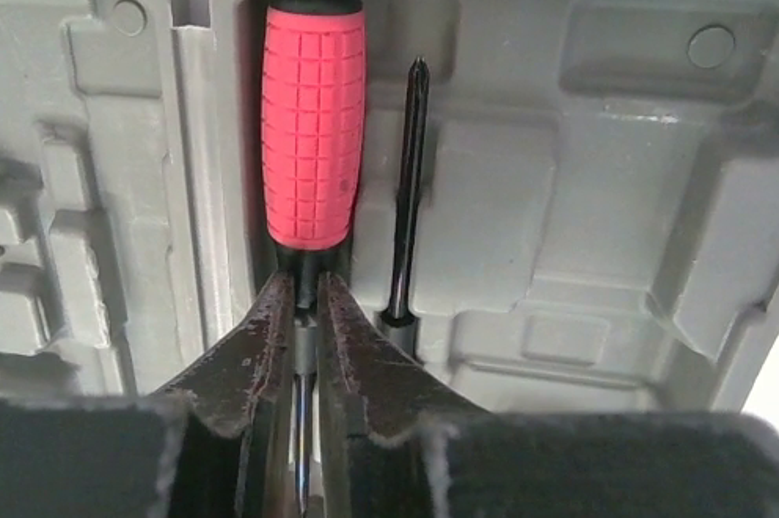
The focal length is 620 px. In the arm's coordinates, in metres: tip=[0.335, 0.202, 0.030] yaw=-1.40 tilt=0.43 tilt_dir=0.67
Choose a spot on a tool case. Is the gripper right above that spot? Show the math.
Tool case: at (36, 220)
Where the gripper would land: (305, 282)
Offset right in the image ≈ -0.078 m
Offset up in the image ≈ 0.002 m
Image right, in the arm's axes = (cos(yaw), sin(yaw)) = (cos(-1.40), sin(-1.40)) = (0.170, -0.985)
Image up, in the arm's axes = (-sin(yaw), cos(yaw)) = (0.985, 0.170)
Move = offset right × image right + offset up × image up = -0.078 × (0.170, -0.985) + 0.002 × (0.985, 0.170) = (-0.011, 0.077) m
Target = tip + move = (0.335, 0.202) + (-0.011, 0.077) = (0.324, 0.279) m
Distance to move = √((-0.011)² + 0.077²) = 0.078 m
Lined up (within 0.02 m)? 0.078 ≥ 0.02, so no
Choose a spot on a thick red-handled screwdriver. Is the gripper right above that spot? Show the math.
Thick red-handled screwdriver: at (313, 60)
Where the gripper would land: (305, 282)
Offset right in the image ≈ 0.002 m
Offset up in the image ≈ 0.055 m
Image right, in the arm's axes = (cos(yaw), sin(yaw)) = (cos(-1.40), sin(-1.40)) = (0.170, -0.985)
Image up, in the arm's axes = (-sin(yaw), cos(yaw)) = (0.985, 0.170)
Move = offset right × image right + offset up × image up = 0.002 × (0.170, -0.985) + 0.055 × (0.985, 0.170) = (0.055, 0.007) m
Target = tip + move = (0.335, 0.202) + (0.055, 0.007) = (0.390, 0.209) m
Distance to move = √(0.055² + 0.007²) = 0.055 m
Lined up (within 0.02 m)? 0.055 ≥ 0.02, so no
